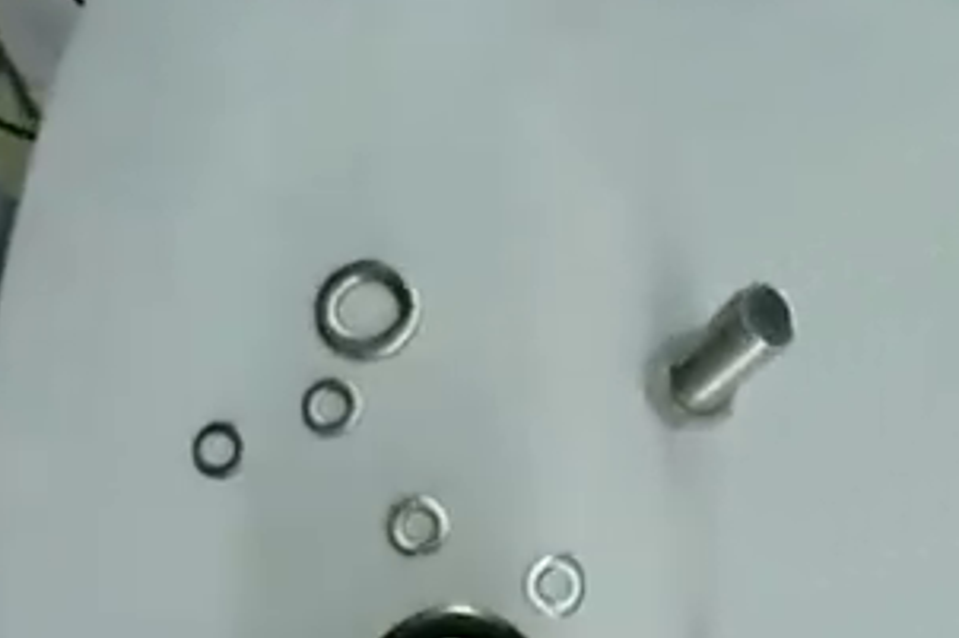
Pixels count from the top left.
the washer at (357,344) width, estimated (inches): 1.4
